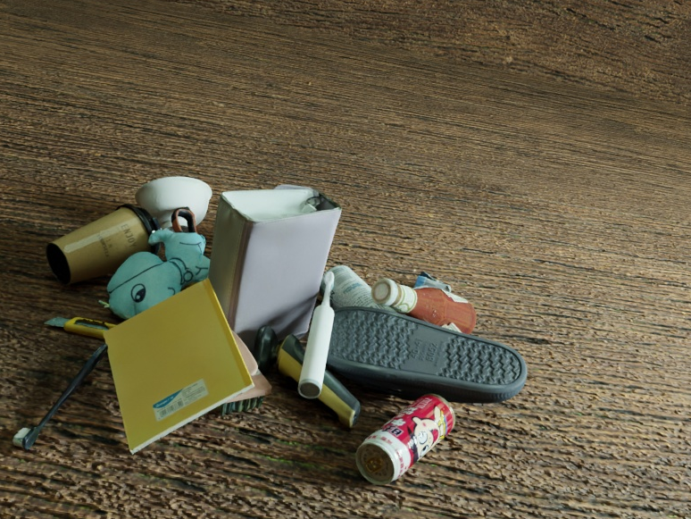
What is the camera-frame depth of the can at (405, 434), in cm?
90.4
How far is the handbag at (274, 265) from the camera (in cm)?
103.0
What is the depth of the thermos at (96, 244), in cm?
112.1
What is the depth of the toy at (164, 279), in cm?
107.2
